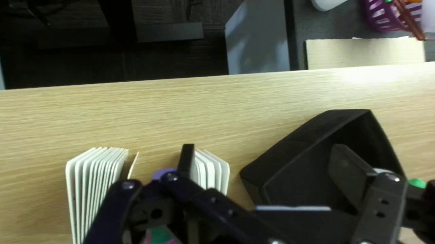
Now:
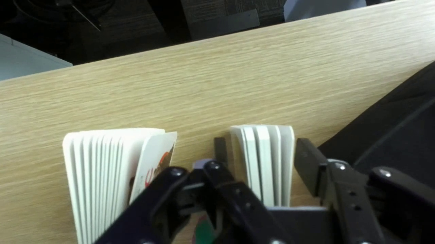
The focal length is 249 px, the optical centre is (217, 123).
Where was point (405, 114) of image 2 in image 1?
[295, 153]
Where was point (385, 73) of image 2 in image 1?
[290, 118]
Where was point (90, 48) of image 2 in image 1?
[17, 30]
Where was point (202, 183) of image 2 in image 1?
on the gripper
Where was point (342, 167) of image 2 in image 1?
on the gripper
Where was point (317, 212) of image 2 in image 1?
on the gripper
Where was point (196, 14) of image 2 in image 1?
[143, 15]
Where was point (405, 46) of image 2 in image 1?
[303, 102]
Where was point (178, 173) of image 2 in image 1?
on the gripper
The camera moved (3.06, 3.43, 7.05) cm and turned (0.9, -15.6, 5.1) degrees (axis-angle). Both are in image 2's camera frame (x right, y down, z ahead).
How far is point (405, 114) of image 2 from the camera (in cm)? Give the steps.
Match in image 1: (295, 153)
Lens distortion: small
Corrected for the turn = (295, 153) rotated by (-0.9, 15.6, -5.1) degrees = (382, 150)
Shift in y = 150 − 114 = 36 px
Pixels from centre = 150 − 123 = 27 px
Depth = (focal length × move down − pixels from centre × move ahead) ÷ shift = (249 × 3.43 − 27 × 7.05) ÷ 36 = (854.07 − 190.35) ÷ 36 = 663.72 ÷ 36 = 18.4 cm
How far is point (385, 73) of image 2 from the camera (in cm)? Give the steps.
Match in image 1: (290, 118)
Lens distortion: small
Corrected for the turn = (290, 118) rotated by (-0.9, 15.6, -5.1) degrees = (371, 111)
Shift in y = 111 − 73 = 38 px
Pixels from centre = 111 − 123 = -12 px
Depth = (focal length × move down − pixels from centre × move ahead) ÷ shift = (249 × 3.43 − (-12) × 7.05) ÷ 38 = (854.07 − (-84.6)) ÷ 38 = 938.67 ÷ 38 = 24.7 cm
